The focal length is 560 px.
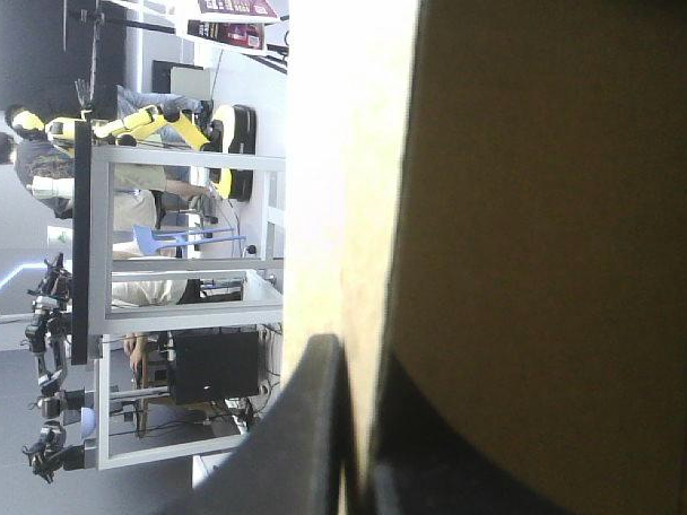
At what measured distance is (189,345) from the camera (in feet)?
11.363

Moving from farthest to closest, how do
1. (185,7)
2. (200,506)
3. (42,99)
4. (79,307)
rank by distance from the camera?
(42,99) → (185,7) → (79,307) → (200,506)

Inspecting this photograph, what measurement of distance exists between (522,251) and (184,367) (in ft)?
11.785

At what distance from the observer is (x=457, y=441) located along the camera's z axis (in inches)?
3.04

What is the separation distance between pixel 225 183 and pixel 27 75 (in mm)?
1738

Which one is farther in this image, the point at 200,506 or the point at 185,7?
the point at 185,7

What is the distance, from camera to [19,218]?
16.231 feet

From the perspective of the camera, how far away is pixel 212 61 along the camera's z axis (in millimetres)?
5603

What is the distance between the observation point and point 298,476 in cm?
7.0

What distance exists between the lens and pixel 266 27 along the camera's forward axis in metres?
2.992

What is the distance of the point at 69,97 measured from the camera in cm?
455.7

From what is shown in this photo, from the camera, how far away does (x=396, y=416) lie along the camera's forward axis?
8.4cm

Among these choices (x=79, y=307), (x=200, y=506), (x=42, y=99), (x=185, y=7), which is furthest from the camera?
(x=42, y=99)

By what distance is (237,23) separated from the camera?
2.587 m

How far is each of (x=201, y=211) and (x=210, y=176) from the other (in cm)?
39.2

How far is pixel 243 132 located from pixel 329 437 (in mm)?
4874

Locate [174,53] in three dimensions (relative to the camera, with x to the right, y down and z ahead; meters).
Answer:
(-1.694, -2.050, 5.531)

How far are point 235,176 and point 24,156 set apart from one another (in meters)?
1.627

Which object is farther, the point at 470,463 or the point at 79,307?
the point at 79,307

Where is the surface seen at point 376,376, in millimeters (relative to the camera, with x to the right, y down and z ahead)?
(5, 19, 89)

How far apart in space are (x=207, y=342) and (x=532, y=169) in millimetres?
3569

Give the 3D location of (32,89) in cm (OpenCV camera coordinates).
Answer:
(-247.3, -133.8, 441.8)
